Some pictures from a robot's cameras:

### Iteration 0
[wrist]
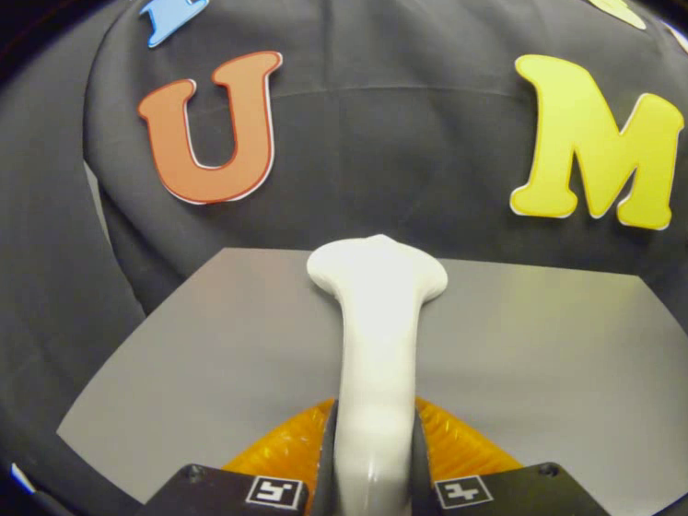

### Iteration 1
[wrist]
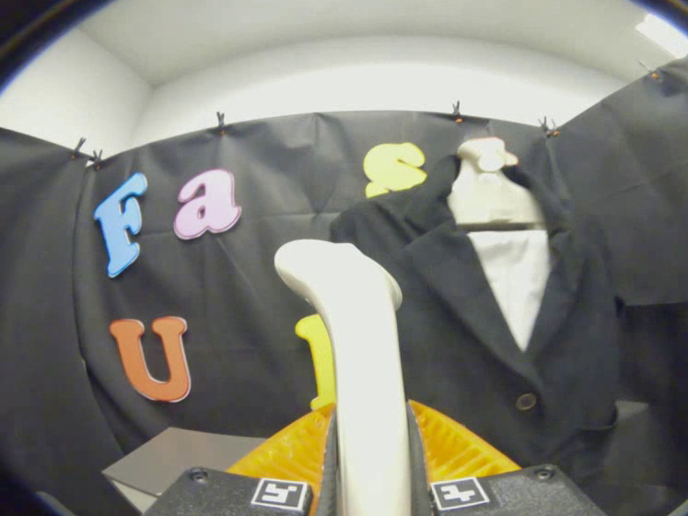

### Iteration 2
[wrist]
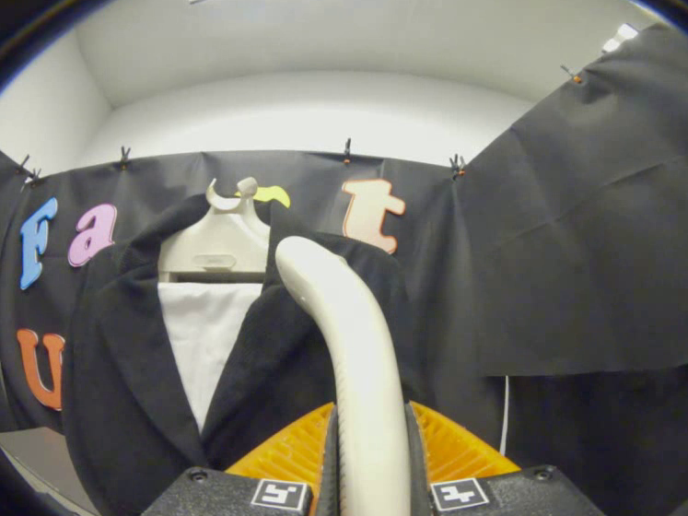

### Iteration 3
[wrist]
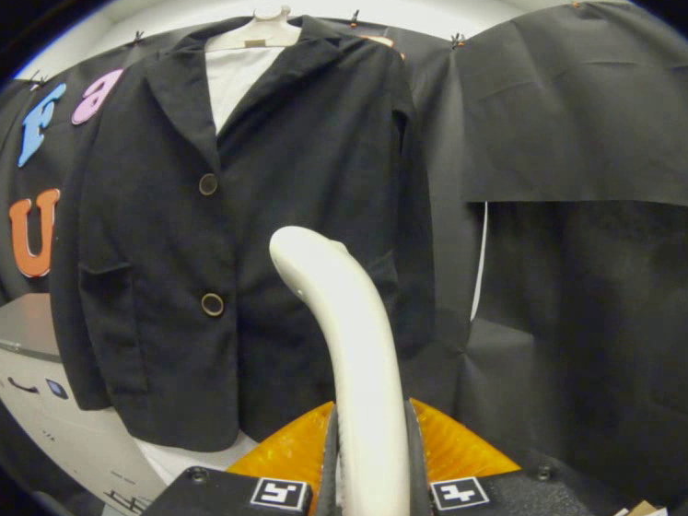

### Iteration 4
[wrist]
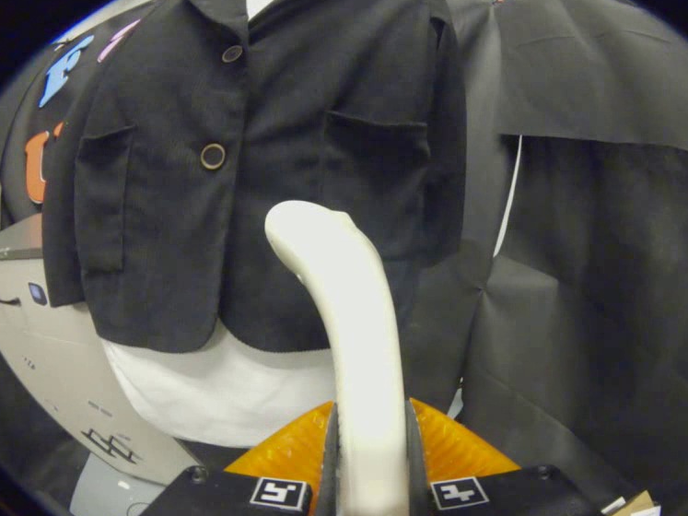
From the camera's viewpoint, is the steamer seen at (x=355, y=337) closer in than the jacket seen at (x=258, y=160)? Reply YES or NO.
YES
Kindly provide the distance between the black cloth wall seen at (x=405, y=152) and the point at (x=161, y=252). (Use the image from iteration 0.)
Around 18.9 in
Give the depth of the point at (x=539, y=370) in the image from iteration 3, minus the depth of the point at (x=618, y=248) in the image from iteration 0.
7.3 in
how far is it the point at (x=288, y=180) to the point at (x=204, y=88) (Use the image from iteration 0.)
Around 9.4 in
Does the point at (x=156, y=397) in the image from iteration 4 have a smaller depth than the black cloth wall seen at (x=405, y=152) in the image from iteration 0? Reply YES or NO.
YES
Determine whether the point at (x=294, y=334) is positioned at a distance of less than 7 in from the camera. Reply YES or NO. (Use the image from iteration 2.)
NO
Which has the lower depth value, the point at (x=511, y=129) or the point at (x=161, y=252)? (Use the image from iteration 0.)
The point at (x=511, y=129)
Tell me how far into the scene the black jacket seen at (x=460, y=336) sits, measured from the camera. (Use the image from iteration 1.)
Around 10.8 in
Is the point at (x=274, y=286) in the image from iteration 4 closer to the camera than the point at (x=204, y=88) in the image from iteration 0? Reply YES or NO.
YES
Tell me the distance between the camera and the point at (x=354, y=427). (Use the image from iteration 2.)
Around 3.7 in
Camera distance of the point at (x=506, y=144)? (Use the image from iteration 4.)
Around 24.4 in
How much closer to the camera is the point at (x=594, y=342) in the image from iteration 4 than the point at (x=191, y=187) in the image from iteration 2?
14.3 in
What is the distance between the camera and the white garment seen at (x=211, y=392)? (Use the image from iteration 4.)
Around 9.3 in
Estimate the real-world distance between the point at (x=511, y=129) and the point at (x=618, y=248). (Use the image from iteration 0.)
Around 13.3 in
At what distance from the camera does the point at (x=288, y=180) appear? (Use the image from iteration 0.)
Around 17.1 in
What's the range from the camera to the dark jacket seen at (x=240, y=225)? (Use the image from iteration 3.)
Around 9.4 in
